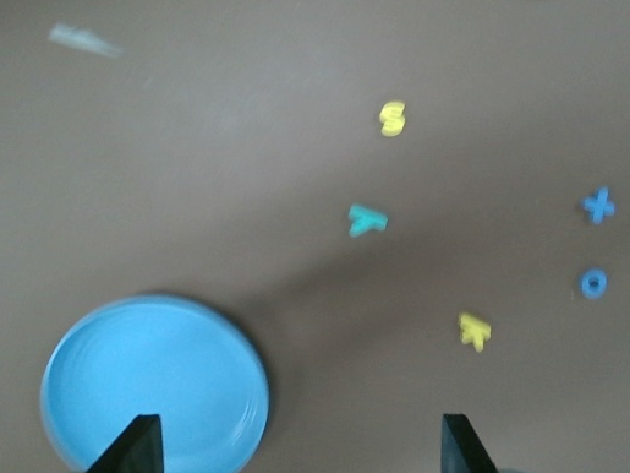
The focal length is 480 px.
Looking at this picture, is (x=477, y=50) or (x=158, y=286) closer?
(x=477, y=50)

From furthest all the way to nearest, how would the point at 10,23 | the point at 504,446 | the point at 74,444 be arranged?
the point at 504,446
the point at 74,444
the point at 10,23

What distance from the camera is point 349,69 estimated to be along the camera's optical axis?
402mm

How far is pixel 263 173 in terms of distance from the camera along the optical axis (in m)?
0.417

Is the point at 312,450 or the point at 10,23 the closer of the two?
the point at 10,23

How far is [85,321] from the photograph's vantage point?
41.0 centimetres

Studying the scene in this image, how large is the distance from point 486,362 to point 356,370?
12.8 centimetres

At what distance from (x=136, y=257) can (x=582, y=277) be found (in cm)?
41.6

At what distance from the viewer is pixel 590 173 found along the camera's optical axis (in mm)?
424

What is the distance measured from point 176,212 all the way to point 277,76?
14.6cm

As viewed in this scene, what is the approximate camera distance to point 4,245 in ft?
1.387

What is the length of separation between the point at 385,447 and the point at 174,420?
0.210 metres

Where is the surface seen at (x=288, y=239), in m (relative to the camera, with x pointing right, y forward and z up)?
(-0.024, 0.428, -0.003)

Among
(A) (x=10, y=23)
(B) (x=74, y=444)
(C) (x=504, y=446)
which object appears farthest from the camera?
(C) (x=504, y=446)

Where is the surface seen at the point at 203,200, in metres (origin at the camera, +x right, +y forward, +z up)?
(-0.097, 0.420, 0.031)

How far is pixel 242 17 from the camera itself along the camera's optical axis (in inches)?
15.46

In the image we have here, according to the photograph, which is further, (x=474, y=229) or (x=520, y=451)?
(x=520, y=451)

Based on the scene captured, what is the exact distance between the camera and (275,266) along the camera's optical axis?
1.420 ft

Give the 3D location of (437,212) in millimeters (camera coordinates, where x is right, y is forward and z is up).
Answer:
(111, 427, 22)

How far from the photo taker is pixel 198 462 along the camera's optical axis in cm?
45.3

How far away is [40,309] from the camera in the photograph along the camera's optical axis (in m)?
0.435

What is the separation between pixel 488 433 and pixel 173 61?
0.459 meters

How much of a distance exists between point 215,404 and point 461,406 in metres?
0.241
